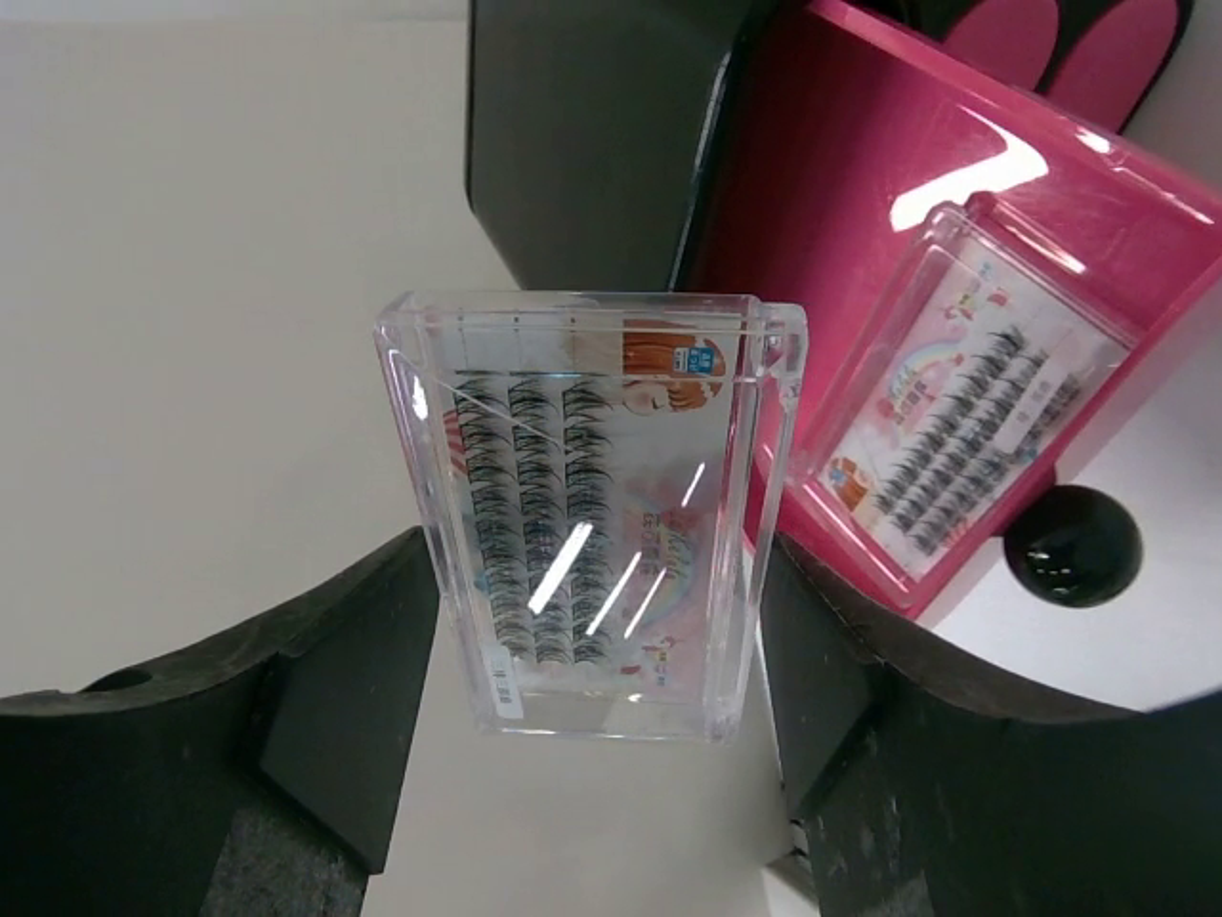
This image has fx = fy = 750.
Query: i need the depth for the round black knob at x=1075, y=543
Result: About 17.9 cm.
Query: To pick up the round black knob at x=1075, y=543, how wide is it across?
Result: My estimate is 2.9 cm.
